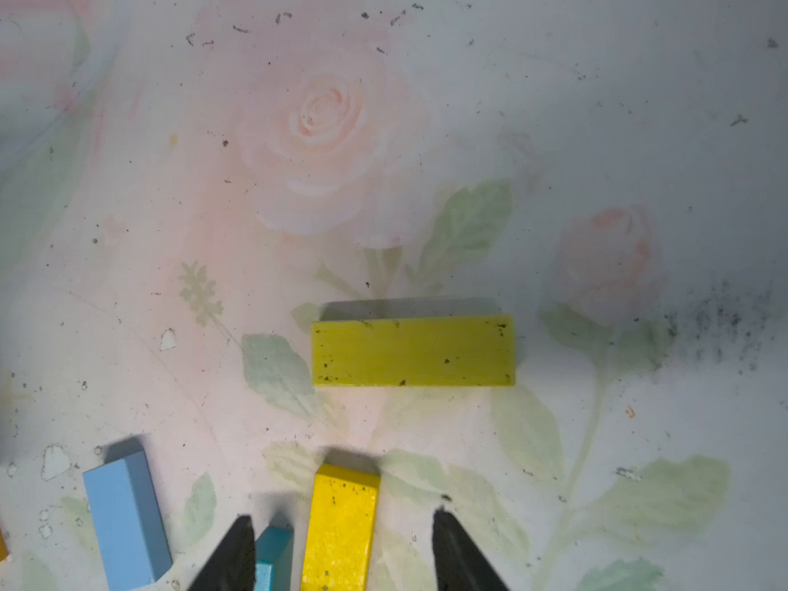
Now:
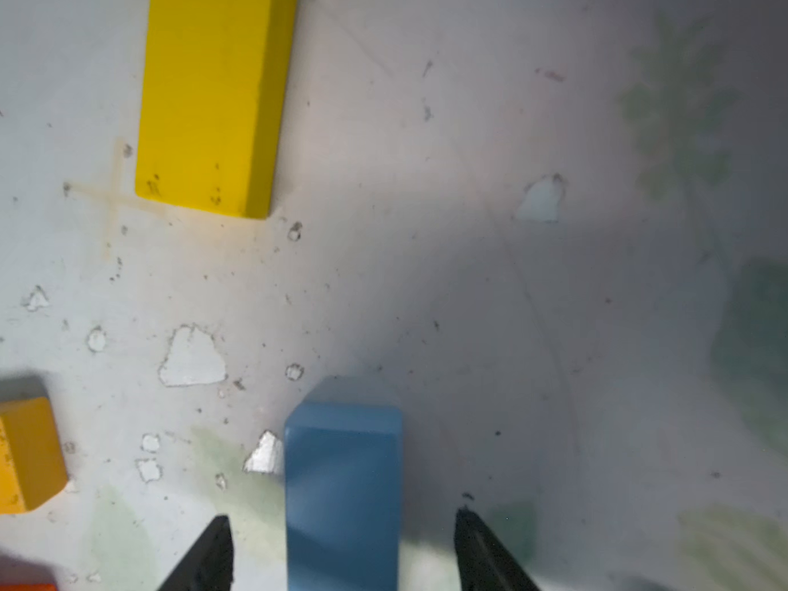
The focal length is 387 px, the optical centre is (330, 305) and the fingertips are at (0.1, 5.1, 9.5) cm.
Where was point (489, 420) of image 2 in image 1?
[178, 440]
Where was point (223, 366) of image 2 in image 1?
[68, 460]
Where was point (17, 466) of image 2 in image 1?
out of view
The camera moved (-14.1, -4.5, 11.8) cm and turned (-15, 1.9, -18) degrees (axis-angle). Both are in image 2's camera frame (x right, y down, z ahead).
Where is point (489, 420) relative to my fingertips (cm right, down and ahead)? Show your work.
In image 1: (178, 440)
Lens distortion: small
With the camera's turn undone = (178, 440) rotated by (15, -1.9, 18) degrees = (151, 283)
Shift in x = 151 - 489 = -338 px
Pixels from centre = 151 - 330 = -179 px
Depth = (focal length · move right - pixels from centre · move ahead) / shift = (387 · (-14.1) - (-179) · 11.8) / (-338) = (-5456.7 - (-2112.2)) / (-338) = -3344.5 / (-338) = 9.9 cm
Right of the camera ≈ 4.1 cm
Down from the camera ≈ 2.7 cm
From the fingertips = (right, down, depth) - fingertips = (4.1, 2.7, 9.9) - (0.1, 5.1, 9.5) = (4.0, -2.4, 0.4) cm
Between the fingers? no
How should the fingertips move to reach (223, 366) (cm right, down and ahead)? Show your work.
In image 1: (68, 460)
Lens distortion: small
With the camera's turn undone = (68, 460) rotated by (15, -1.9, 18) degrees = (41, 268)
Shift in x = 41 - 223 = -182 px
Pixels from centre = 41 - 330 = -289 px
Depth = (focal length · move right - pixels from centre · move ahead) / shift = (387 · (-14.1) - (-289) · 11.8) / (-182) = (-5456.7 - (-3410.2)) / (-182) = -2046.5 / (-182) = 11.2 cm
Right of the camera = (x - centre x) · depth / focal length = (223 - 330) · 11.2 / 387 = -3.1 cm
Down from the camera = (y - centre y) · depth / focal length = (366 - 305) · 11.2 / 387 = 1.8 cm
From the fingertips = (right, down, depth) - fingertips = (-3.1, 1.8, 11.2) - (0.1, 5.1, 9.5) = (-3.2, -3.3, 1.7) cm
Between the fingers? no
